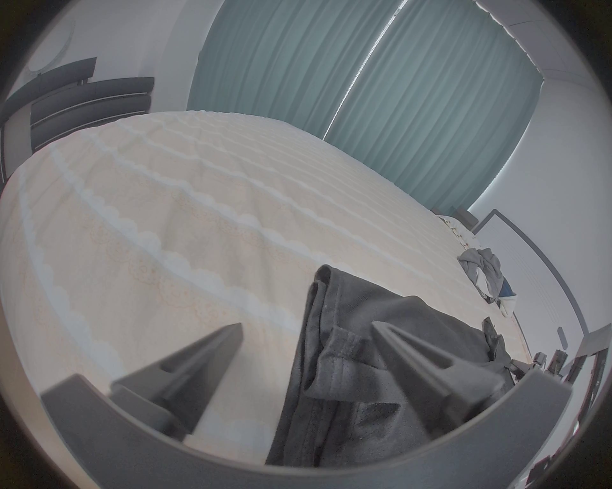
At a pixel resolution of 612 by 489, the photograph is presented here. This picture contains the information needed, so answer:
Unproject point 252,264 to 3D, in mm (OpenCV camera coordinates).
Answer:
(-43, 16, 131)

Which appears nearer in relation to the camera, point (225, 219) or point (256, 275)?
point (256, 275)

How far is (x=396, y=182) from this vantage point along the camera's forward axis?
1416 millimetres

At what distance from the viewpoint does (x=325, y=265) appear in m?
0.16

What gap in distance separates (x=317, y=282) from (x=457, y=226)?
152.7cm

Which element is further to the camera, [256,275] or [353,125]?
[353,125]

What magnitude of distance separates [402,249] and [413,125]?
4.890 feet

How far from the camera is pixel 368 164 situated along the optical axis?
1379 mm

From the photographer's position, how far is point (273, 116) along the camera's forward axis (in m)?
1.32

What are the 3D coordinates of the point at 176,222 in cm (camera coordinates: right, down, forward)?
(-11.1, -1.9, 11.9)

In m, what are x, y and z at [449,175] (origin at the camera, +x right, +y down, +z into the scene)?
(1.432, -0.684, 1.236)

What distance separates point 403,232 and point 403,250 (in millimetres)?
97

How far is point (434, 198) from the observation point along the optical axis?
142.2 centimetres

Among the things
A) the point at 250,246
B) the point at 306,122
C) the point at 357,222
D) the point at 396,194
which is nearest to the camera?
the point at 250,246

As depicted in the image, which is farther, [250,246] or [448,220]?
[448,220]

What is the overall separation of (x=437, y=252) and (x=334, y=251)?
1.400 ft

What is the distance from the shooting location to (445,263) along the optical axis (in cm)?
38.7

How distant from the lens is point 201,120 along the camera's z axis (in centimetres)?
34.4

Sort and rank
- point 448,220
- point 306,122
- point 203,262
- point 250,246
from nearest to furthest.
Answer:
1. point 203,262
2. point 250,246
3. point 448,220
4. point 306,122

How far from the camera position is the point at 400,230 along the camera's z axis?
0.37 meters

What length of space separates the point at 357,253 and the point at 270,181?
0.17 metres

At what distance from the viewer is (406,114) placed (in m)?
1.03

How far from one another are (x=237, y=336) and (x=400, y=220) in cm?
47.8
